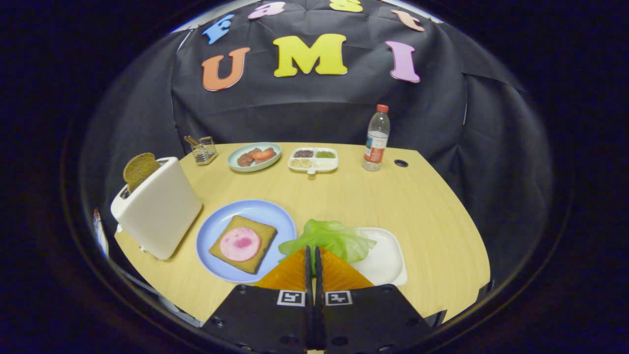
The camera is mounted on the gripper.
In terms of distance to the camera, which is greater: the spot at 227,277 or the blue plate at 223,223? Answer in a sentence.
That would be the blue plate at 223,223.

Point to a white tray.
385,260

Does this frame include the white divided dish?
Yes.

